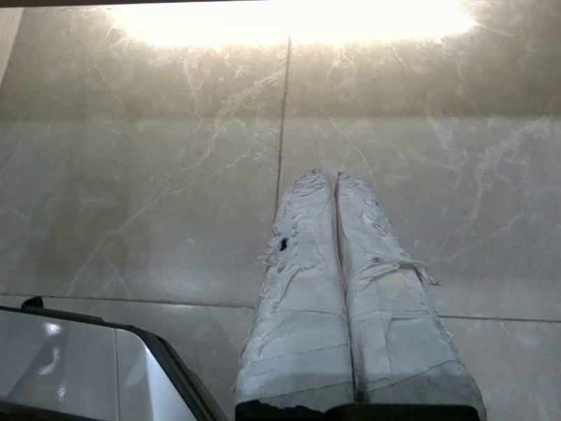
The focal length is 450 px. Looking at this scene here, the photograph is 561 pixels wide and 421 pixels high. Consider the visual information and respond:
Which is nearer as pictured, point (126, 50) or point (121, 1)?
point (121, 1)

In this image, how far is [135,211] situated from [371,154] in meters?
0.403

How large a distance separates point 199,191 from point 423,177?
1.211ft

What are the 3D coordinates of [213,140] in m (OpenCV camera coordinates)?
(-0.117, -0.122, 0.797)

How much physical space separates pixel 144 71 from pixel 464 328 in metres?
0.709

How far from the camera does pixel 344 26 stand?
2.780 ft

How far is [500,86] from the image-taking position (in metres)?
0.772

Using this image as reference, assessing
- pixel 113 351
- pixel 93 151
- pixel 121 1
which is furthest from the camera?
pixel 93 151

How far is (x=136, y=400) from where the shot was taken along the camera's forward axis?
44.6cm

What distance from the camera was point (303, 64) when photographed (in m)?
0.828

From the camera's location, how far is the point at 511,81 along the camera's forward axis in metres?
0.773

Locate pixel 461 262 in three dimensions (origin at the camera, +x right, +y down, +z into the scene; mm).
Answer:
(273, 78, 677)

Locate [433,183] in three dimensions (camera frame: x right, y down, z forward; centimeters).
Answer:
(24.5, -4.3, 72.4)

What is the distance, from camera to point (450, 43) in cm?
81.3

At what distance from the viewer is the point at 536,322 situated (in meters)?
0.636

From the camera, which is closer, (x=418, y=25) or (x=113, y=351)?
(x=113, y=351)

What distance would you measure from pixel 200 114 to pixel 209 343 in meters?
0.394

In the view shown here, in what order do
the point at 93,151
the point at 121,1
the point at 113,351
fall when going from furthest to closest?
the point at 93,151
the point at 121,1
the point at 113,351

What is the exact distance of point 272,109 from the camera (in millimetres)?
802

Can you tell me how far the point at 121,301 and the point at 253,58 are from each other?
0.484 m

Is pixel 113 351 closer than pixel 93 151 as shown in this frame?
Yes

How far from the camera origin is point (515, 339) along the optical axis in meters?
0.632

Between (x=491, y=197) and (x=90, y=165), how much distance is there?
0.675 m
